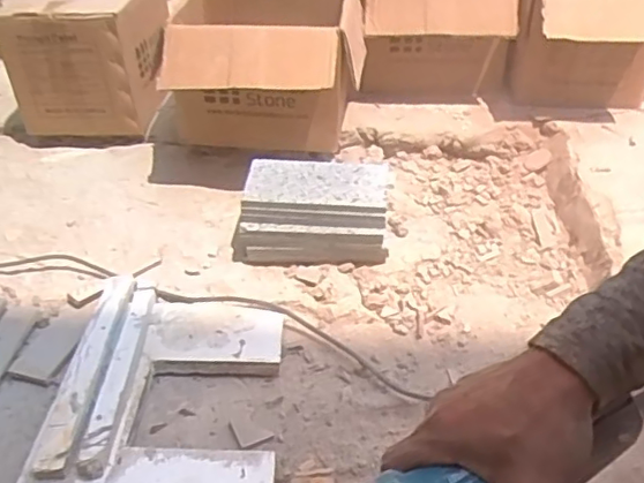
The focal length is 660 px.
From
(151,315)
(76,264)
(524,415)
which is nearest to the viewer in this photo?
(524,415)

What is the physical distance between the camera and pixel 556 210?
104.3 cm

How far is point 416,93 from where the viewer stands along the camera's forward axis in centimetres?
125.0

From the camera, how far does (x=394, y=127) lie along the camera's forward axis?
3.912 ft

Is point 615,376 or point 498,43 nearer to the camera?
point 615,376

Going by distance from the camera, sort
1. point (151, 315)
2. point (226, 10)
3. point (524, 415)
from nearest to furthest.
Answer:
point (524, 415) < point (151, 315) < point (226, 10)

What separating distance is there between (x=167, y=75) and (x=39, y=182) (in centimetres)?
33.1

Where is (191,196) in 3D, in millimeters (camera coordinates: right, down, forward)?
(-217, -75, 1082)

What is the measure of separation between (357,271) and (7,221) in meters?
0.547

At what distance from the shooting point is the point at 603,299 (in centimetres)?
38.7

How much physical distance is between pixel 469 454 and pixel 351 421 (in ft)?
1.198

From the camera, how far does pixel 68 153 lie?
1.158 metres

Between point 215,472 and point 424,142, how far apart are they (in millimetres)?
713

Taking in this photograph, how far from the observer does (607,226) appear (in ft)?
2.991

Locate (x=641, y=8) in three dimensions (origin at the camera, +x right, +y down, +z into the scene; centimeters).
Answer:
(51.6, -37.7, 105.6)

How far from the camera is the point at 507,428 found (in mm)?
370

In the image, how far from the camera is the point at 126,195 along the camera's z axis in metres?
1.070

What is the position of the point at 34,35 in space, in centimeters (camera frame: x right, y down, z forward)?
(-45.8, -32.9, 102.4)

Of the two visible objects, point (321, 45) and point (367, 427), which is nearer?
point (367, 427)

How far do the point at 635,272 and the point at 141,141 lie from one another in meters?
0.965

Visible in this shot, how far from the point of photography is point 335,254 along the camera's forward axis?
0.921 metres

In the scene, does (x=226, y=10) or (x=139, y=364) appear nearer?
(x=139, y=364)

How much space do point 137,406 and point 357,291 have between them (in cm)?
32.6
